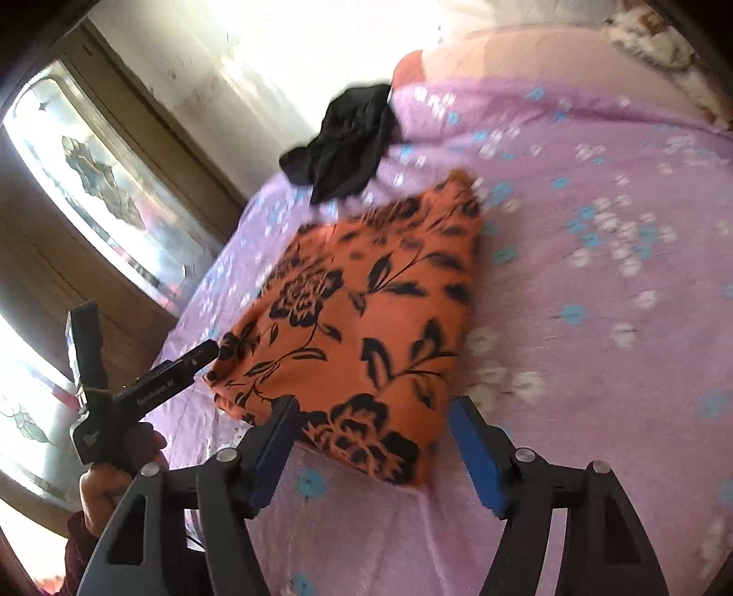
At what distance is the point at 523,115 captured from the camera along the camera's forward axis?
13.19 inches

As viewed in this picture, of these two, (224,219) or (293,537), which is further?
(224,219)

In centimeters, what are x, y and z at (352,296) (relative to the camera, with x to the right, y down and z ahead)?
(-1.5, -2.1, 22.5)

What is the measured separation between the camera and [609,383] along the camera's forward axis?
13.1 centimetres

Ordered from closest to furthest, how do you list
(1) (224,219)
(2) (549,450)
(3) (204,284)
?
(2) (549,450)
(3) (204,284)
(1) (224,219)

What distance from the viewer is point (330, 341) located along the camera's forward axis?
217 mm

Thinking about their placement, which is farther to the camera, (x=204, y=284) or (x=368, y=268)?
(x=204, y=284)

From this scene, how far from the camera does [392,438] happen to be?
145mm

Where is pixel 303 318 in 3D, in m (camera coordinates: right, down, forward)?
(-0.058, -0.003, 0.237)

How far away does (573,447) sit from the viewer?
4.88 inches

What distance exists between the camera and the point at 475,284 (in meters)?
0.23

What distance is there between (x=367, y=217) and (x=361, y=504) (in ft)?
0.90

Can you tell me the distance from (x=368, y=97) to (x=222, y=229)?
0.82 metres

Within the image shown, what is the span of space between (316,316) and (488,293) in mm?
145

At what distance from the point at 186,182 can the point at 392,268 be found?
110.4cm

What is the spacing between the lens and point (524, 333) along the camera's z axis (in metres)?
0.18

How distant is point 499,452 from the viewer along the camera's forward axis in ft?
0.24
